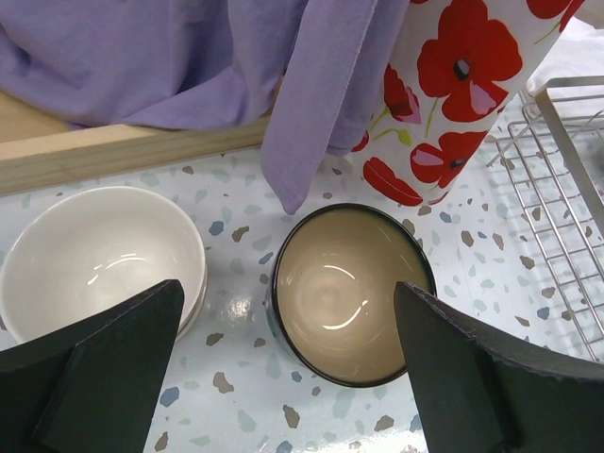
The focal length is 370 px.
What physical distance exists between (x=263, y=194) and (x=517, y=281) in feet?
0.948

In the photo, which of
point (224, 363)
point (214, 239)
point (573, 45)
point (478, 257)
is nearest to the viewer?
point (224, 363)

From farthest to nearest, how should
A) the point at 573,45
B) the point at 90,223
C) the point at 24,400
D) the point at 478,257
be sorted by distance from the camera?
the point at 573,45, the point at 478,257, the point at 90,223, the point at 24,400

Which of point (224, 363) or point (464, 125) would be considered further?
point (224, 363)

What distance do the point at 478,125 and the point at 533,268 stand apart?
0.270 meters

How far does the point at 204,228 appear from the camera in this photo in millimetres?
337

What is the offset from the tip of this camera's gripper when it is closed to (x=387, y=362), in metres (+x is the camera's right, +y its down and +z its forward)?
(0.062, 0.067, 0.102)

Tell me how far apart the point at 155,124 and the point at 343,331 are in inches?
8.83

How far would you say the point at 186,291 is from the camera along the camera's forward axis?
251mm

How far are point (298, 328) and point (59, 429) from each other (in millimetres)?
207

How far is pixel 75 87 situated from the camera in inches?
12.91

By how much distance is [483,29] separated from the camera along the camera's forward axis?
180 mm

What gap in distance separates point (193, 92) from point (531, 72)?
230mm

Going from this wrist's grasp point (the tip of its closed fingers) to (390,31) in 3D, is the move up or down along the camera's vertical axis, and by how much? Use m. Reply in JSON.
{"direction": "up", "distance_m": 0.123}

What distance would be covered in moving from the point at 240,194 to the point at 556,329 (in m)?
0.360

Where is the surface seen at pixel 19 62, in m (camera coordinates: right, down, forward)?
(-0.260, -0.150, 0.328)

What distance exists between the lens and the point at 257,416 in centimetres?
29.3

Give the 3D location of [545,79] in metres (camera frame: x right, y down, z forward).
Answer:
(0.329, -0.207, 0.503)

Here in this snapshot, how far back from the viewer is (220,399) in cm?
29.2

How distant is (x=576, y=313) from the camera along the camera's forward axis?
40.1 cm

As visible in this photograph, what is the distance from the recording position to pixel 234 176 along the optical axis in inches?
14.29

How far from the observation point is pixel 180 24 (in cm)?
25.5

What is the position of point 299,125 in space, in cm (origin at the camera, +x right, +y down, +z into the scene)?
(-0.4, -5.4, 19.0)

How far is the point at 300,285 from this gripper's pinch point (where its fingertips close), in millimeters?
148

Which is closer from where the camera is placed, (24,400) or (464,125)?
(24,400)

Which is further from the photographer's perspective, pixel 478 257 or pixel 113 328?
pixel 478 257

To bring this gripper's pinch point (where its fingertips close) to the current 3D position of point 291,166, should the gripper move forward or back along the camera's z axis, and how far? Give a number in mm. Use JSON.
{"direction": "forward", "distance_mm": 69}
